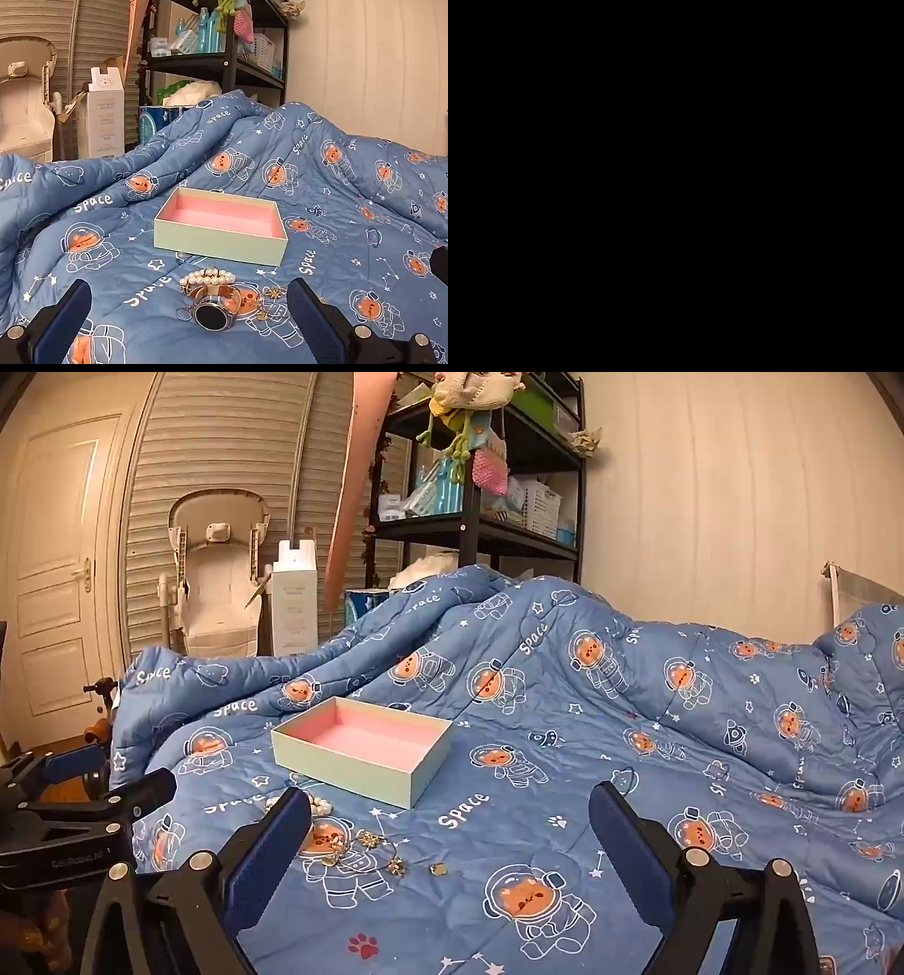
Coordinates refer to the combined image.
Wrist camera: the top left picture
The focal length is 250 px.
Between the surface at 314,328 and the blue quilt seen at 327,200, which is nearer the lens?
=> surface at 314,328
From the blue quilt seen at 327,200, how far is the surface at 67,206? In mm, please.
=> 606
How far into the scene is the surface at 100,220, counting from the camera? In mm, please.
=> 362
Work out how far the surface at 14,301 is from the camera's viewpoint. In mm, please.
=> 225
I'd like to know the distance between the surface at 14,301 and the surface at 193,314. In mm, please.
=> 275
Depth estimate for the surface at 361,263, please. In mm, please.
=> 379
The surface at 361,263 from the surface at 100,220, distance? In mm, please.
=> 466
